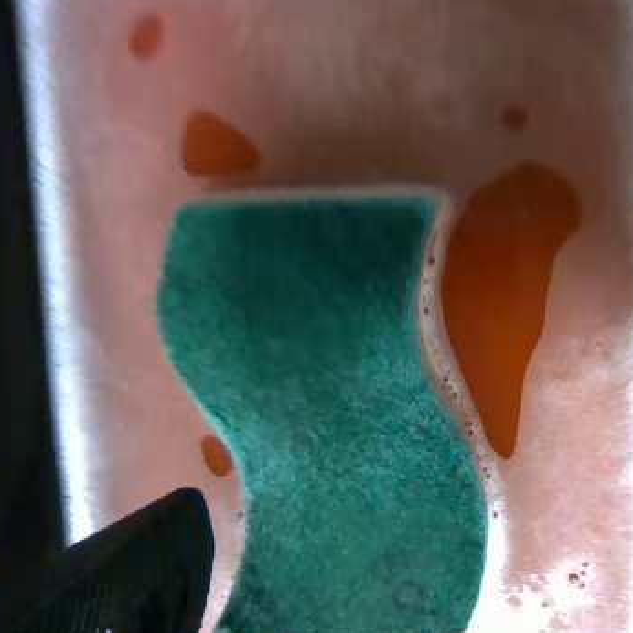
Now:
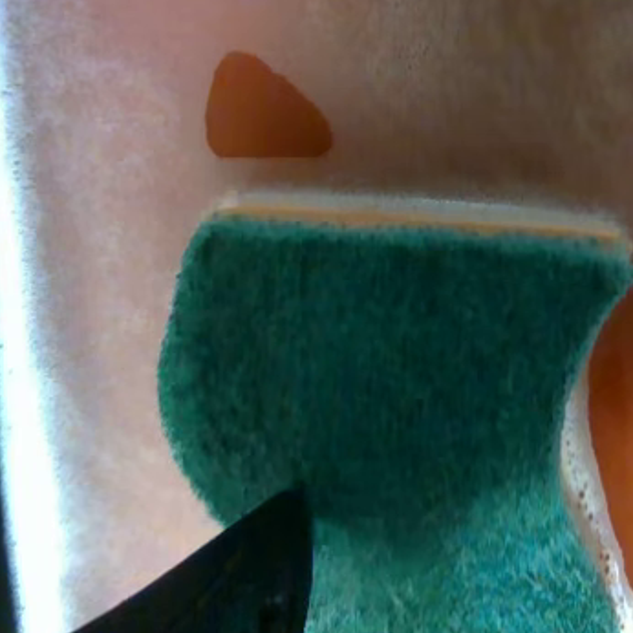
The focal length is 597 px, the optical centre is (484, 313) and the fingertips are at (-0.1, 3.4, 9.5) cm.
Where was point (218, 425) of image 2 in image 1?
[194, 330]
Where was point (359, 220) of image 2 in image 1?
[274, 198]
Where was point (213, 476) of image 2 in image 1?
[192, 367]
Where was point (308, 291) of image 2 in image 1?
[243, 240]
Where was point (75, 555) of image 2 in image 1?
[102, 456]
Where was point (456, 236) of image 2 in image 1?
[330, 201]
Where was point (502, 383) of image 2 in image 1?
[365, 286]
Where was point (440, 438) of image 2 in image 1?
[330, 323]
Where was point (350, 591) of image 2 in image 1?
[283, 438]
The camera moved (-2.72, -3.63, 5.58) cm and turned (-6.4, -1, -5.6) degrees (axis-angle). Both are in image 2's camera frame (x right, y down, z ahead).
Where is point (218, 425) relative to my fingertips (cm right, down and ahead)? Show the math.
Match in image 1: (194, 330)
Lens distortion: small
With the camera's turn undone = (194, 330) rotated by (6.4, 1, 5.6) degrees = (208, 236)
Disparity in y = 236 - 425 = -189 px
Pixels from centre = 236 - 313 = -77 px
Depth = (focal length · move down - pixels from centre · move ahead) / disparity = (597 · (-3.63) - (-77) · 5.58) / (-189) = (-2167.11 - (-429.66)) / (-189) = -1737.45 / (-189) = 9.2 cm
Right of the camera = (x - centre x) · depth / focal length = (218 - 484) · 9.2 / 597 = -4.1 cm
Down from the camera = (y - centre y) · depth / focal length = (425 - 313) · 9.2 / 597 = 1.7 cm
Offset = (right, down, depth) - fingertips = (-4.1, 1.7, 9.2) - (-0.1, 3.4, 9.5) = (-4.0, -1.7, -0.3) cm
Would closing now pinch that exact spot? maybe
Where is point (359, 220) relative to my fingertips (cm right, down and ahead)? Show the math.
Match in image 1: (274, 198)
Lens distortion: small
With the camera's turn undone = (274, 198) rotated by (6.4, 1, 5.6) degrees = (295, 108)
Disparity in y = 108 - 220 = -112 px
Pixels from centre = 108 - 313 = -205 px
Depth = (focal length · move down - pixels from centre · move ahead) / disparity = (597 · (-3.63) - (-205) · 5.58) / (-112) = (-2167.11 - (-1143.9)) / (-112) = -1023.21 / (-112) = 9.1 cm
Right of the camera = (x - centre x) · depth / focal length = (359 - 484) · 9.1 / 597 = -1.9 cm
Down from the camera = (y - centre y) · depth / focal length = (220 - 313) · 9.1 / 597 = -1.4 cm
Offset = (right, down, depth) - fingertips = (-1.9, -1.4, 9.1) - (-0.1, 3.4, 9.5) = (-1.8, -4.8, -0.4) cm
Would closing now pinch that exact spot? no
